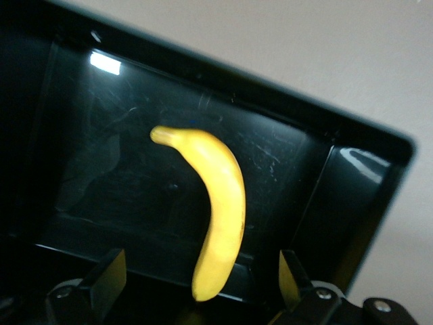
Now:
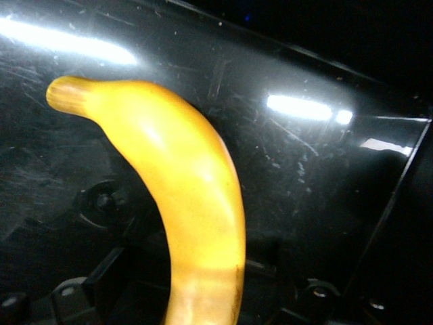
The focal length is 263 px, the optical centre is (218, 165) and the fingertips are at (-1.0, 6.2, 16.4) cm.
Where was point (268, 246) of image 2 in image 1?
[255, 209]
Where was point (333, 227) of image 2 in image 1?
[288, 198]
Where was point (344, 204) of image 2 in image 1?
[294, 187]
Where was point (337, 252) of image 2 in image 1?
[291, 212]
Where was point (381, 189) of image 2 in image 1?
[312, 179]
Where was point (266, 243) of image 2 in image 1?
[254, 207]
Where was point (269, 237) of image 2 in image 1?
[256, 204]
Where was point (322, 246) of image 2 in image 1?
[283, 208]
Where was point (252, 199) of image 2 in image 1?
[247, 185]
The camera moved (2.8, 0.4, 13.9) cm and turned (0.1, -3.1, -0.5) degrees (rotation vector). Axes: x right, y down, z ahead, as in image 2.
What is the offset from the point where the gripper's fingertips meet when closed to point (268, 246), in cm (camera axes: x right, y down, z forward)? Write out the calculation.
Match in image 1: (255, 209)
Lens distortion: small
With the camera's turn undone = (255, 209) rotated by (-0.1, 3.1, 0.5) degrees = (269, 210)
Shift in y = 210 - 246 = -36 px
Pixels from centre = 210 - 165 = 45 px
Depth = (focal length * move down - pixels from centre * move ahead) / shift = (263 * 0.4 - 45 * 13.9) / (-36) = (105.2 - 625.5) / (-36) = -520.3 / (-36) = 14.5 cm
Right of the camera = (x - centre x) * depth / focal length = (268 - 218) * 14.5 / 263 = 2.8 cm
Down from the camera = (y - centre y) * depth / focal length = (246 - 165) * 14.5 / 263 = 4.5 cm
Offset = (right, down, depth) - fingertips = (2.8, 4.5, 14.5) - (-1.0, 6.2, 16.4) = (3.8, -1.7, -1.9) cm
Is that point where the fingertips would close? no
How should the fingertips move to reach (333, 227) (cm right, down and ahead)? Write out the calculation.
Match in image 1: (288, 198)
Lens distortion: small
With the camera's turn undone = (288, 198) rotated by (-0.1, 3.1, 0.5) degrees = (303, 200)
Shift in x = 303 - 333 = -30 px
Pixels from centre = 303 - 218 = 85 px
Depth = (focal length * move right - pixels from centre * move ahead) / shift = (263 * 2.8 - 85 * 13.9) / (-30) = (736.4 - 1181.5) / (-30) = -445.1 / (-30) = 14.8 cm
Right of the camera = (x - centre x) * depth / focal length = (333 - 218) * 14.8 / 263 = 6.5 cm
Down from the camera = (y - centre y) * depth / focal length = (227 - 165) * 14.8 / 263 = 3.5 cm
Offset = (right, down, depth) - fingertips = (6.5, 3.5, 14.8) - (-1.0, 6.2, 16.4) = (7.5, -2.7, -1.6) cm
Is that point where the fingertips would close? no
